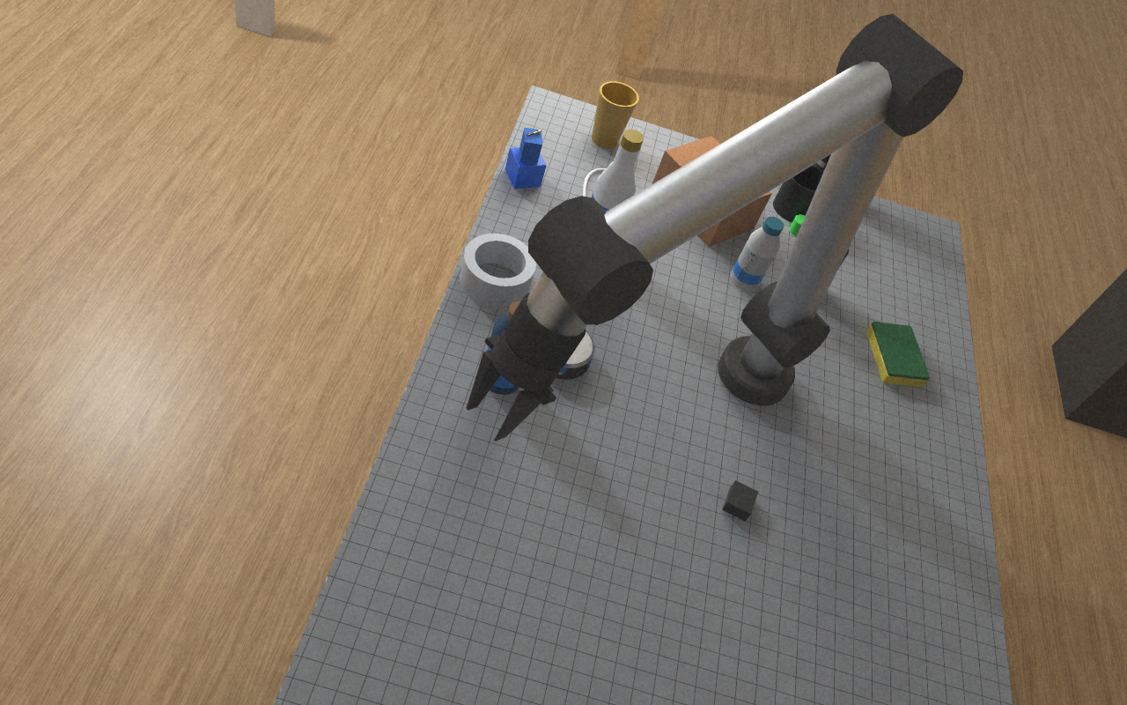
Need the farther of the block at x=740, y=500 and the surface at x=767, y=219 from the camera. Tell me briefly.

It would be the surface at x=767, y=219.

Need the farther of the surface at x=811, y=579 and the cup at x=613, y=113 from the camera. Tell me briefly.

It would be the cup at x=613, y=113.

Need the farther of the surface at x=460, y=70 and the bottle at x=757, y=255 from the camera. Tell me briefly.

It would be the surface at x=460, y=70.

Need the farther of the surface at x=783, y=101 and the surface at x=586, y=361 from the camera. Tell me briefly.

It would be the surface at x=783, y=101.

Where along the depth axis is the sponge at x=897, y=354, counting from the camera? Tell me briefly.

That's 4.9 feet.

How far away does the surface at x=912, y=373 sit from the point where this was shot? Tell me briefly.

I'd say 4.8 feet.

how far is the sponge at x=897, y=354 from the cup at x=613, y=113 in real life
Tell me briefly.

It's about 2.0 feet.

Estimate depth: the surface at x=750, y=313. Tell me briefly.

Somewhere near 4.3 feet.

